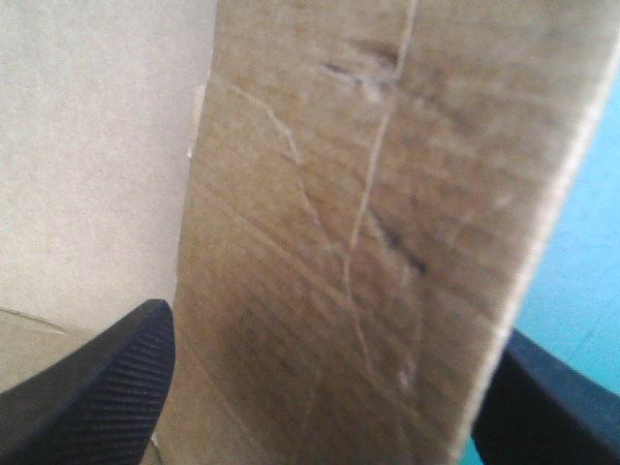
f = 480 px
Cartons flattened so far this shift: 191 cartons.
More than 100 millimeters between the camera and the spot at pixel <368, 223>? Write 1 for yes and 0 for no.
0

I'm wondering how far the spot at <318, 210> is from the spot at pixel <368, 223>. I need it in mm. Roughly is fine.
~13 millimeters

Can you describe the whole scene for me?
This is a close-up of brown cardboard, with a creased and scuffed panel running through the middle and plainer cardboard on the left. Two dark, blurry gripper tips show near the bottom, and a bright blue surface is visible on the right.

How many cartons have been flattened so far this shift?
So far this shift, 191 cartons have been flattened.

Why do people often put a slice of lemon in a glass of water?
They add it to give the water a fresh, slightly sour taste.

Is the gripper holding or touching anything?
The dark gripper tips are on either side of a creased brown cardboard panel, but it isn't clear whether they are gripping it.

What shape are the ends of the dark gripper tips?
Rounded, with blunt corners

